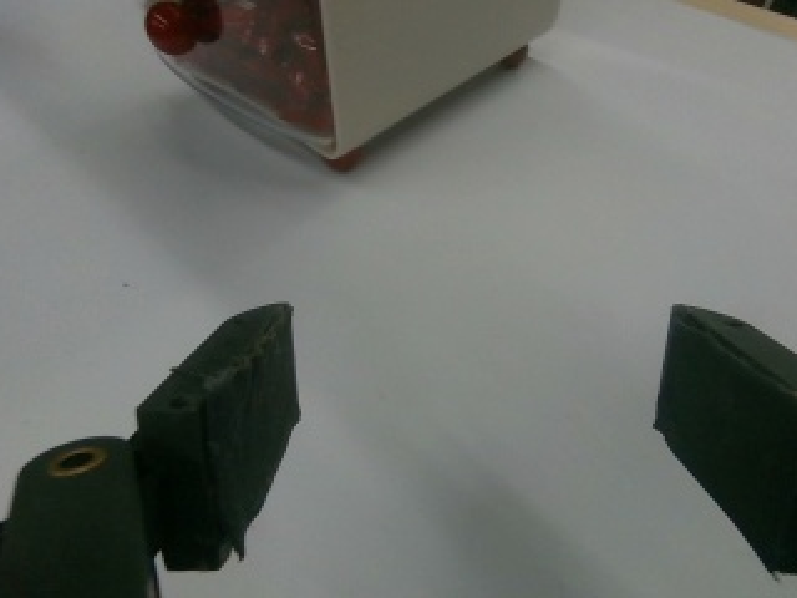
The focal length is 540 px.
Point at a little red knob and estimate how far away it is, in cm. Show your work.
Pixel: (178, 43)
Opposite edges: (148, 28), (193, 28)
Apparent span = 193 - 148 = 45 px
True span ≈ 1.5 cm
Depth = focal length × true span / apparent span = 540 × 1.5 / 45 = 18.0 cm
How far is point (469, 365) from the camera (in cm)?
16.9
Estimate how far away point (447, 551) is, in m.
0.134
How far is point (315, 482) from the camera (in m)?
0.145
